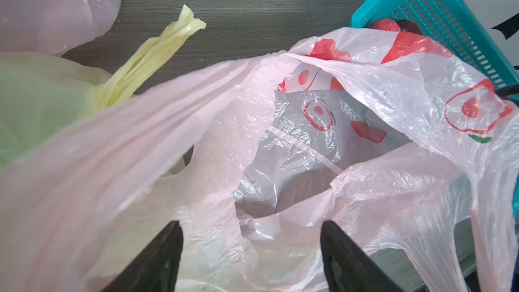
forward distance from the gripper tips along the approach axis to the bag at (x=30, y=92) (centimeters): 5.7
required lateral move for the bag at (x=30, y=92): left
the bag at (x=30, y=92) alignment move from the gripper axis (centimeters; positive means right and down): [-13.8, -5.0]
